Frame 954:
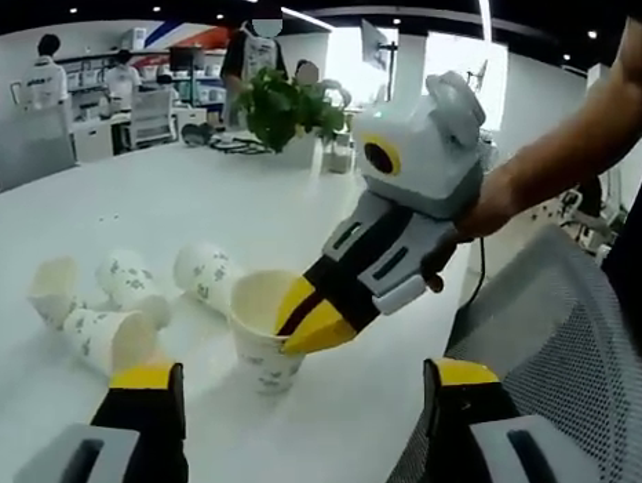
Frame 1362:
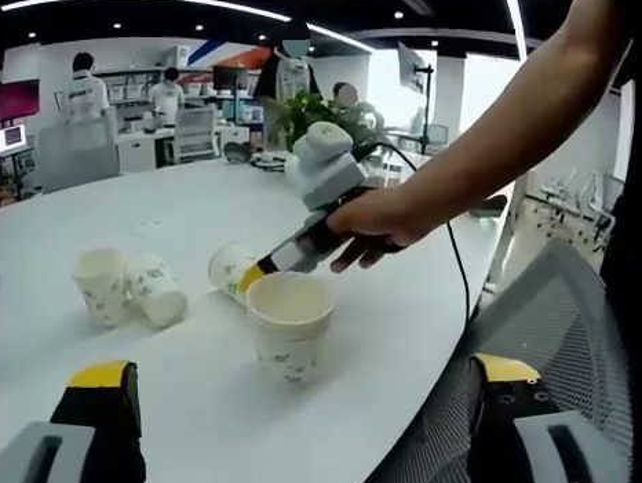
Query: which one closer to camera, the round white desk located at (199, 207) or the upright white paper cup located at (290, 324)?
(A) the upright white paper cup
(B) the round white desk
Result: (A)
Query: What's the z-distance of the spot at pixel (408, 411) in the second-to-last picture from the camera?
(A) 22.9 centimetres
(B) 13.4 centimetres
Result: (A)
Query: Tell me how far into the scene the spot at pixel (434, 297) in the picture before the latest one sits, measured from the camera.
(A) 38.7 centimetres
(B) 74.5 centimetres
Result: (A)
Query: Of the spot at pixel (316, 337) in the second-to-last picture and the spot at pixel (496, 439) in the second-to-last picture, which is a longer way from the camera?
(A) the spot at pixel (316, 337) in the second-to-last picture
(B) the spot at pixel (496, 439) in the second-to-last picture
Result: (A)
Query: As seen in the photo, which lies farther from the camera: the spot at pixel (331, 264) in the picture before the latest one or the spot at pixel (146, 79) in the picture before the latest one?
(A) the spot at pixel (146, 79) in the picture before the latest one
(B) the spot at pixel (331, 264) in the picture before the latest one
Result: (A)
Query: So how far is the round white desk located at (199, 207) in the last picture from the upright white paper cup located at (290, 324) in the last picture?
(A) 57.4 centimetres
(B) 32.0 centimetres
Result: (A)
